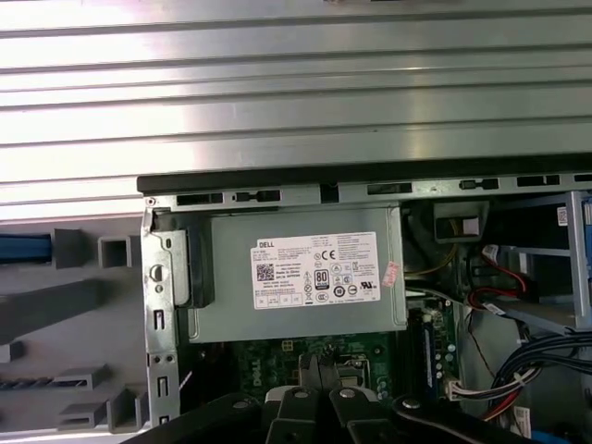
Width across the white sticker at x=326, y=268, please.
[A] 4.2 centimeters
[B] 2.4 centimeters
[C] 1.4 centimeters
Answer: [A] 4.2 centimeters
In the real world, how long is the white sticker at x=326, y=268?
[A] 2.8 centimeters
[B] 7.7 centimeters
[C] 4.6 centimeters
[D] 1.7 centimeters
Answer: [B] 7.7 centimeters
How far away from the viewer does the white sticker at x=326, y=268 sit?
[A] 14.9 centimeters
[B] 22.4 centimeters
Answer: [B] 22.4 centimeters
